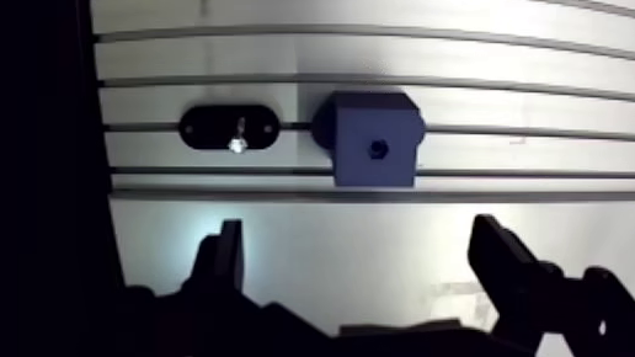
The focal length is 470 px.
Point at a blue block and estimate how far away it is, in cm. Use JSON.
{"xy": [380, 126], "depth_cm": 40.9}
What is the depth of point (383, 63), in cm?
45.4
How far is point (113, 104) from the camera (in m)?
0.487
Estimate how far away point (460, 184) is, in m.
0.497
